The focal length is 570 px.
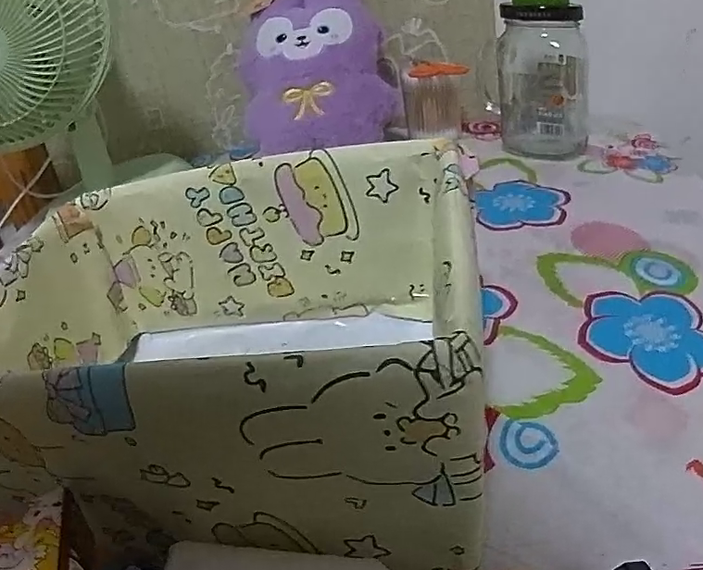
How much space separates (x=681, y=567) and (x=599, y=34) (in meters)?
0.56

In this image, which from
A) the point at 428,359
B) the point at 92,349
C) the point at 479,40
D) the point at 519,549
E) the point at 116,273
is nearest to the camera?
the point at 428,359

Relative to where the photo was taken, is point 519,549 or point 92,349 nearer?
point 519,549

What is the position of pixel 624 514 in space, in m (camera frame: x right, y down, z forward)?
(0.098, 0.078, 0.174)

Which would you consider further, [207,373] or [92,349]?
[92,349]

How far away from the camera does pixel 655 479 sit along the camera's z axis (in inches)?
7.24

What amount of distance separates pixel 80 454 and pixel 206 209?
145mm

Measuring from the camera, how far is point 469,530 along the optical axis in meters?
0.14

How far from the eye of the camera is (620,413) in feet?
0.71

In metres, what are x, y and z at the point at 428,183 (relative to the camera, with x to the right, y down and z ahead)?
(0.033, -0.045, 0.245)

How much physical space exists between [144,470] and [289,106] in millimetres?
404

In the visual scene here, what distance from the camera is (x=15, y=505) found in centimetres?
16.3

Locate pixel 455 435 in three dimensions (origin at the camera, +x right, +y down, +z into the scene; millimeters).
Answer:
(24, 34, 125)

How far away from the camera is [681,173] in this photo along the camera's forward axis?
17.10 inches

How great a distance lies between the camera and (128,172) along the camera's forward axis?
1.901 ft

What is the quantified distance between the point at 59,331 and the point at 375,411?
186 mm

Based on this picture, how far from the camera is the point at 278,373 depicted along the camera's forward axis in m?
0.12

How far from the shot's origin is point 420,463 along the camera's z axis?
0.429 ft

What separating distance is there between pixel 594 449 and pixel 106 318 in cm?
24.0

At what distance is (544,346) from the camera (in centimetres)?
26.0

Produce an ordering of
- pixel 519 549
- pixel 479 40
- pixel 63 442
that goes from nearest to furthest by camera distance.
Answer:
pixel 63 442, pixel 519 549, pixel 479 40

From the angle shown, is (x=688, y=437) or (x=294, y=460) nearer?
(x=294, y=460)

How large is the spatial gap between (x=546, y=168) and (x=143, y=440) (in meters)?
0.41
